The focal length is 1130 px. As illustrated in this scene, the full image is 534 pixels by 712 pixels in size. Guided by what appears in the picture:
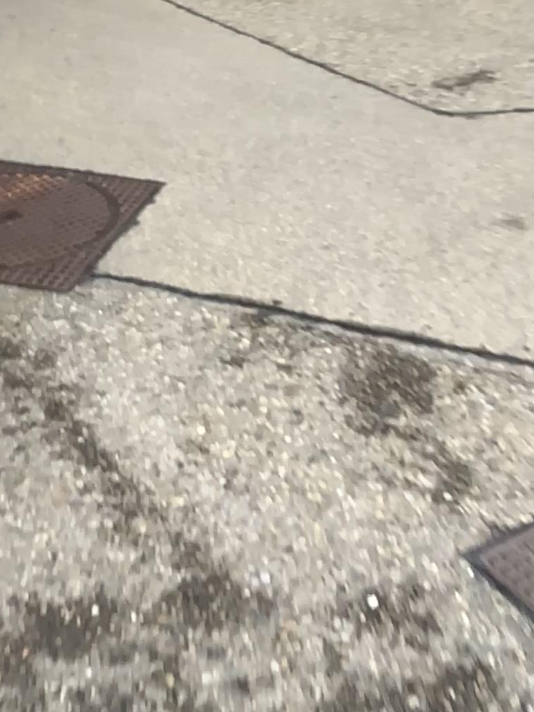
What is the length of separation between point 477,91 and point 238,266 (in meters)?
1.75

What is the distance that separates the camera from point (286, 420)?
2422 millimetres

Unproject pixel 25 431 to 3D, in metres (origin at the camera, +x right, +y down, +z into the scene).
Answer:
(-0.50, 0.15, 2.38)

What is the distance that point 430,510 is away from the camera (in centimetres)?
218

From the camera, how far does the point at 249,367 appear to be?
2.59m

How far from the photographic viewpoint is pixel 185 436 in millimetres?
2367

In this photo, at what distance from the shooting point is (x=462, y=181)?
3510 mm

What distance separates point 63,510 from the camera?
7.08ft

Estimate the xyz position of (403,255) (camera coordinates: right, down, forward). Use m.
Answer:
(0.37, -0.27, 3.05)

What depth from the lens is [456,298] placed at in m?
2.85

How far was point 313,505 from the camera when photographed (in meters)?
2.18

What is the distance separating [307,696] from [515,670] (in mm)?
331

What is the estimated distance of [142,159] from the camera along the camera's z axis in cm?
359

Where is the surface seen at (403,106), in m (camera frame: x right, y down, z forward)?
(0.50, -0.91, 4.10)

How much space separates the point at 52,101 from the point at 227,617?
2595mm
